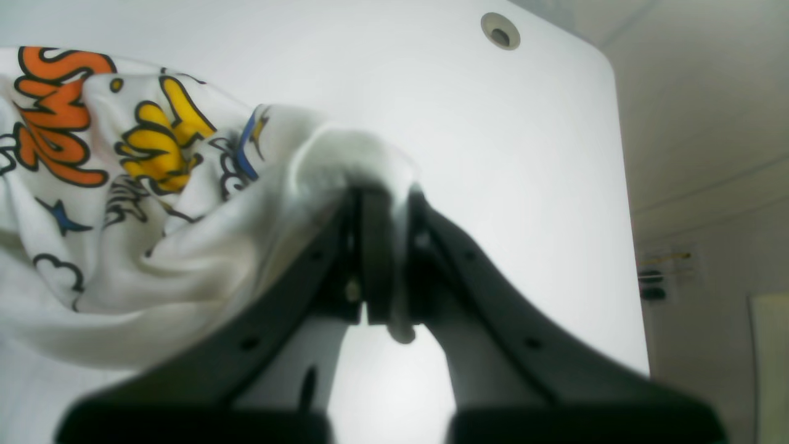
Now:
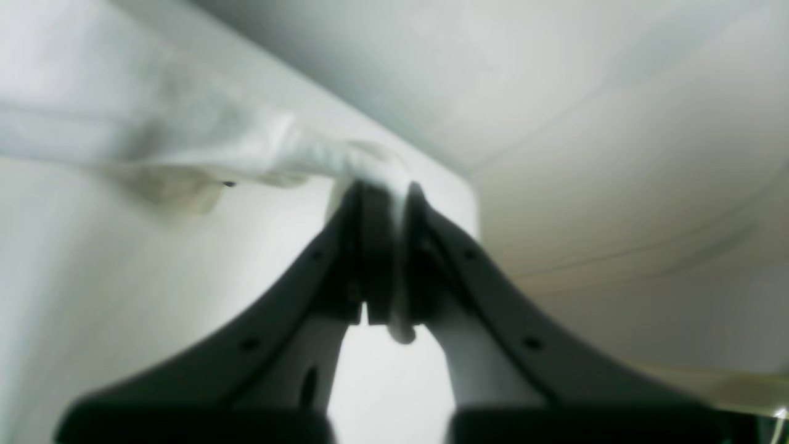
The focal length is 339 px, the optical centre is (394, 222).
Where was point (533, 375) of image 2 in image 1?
on the gripper
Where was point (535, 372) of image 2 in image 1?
on the gripper
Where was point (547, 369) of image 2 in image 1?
on the gripper
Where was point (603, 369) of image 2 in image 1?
on the gripper
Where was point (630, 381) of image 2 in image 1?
on the gripper
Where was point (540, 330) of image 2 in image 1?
on the gripper
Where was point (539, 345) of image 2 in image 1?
on the gripper
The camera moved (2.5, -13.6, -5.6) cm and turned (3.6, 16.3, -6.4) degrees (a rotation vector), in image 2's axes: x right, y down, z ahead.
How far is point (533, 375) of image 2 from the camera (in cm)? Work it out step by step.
Match in image 1: it moves with the camera, so can't triangulate
Depth by eye ≈ 5.1 cm
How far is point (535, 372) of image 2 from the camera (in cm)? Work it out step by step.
Match in image 1: it moves with the camera, so can't triangulate
Depth by eye ≈ 5.1 cm
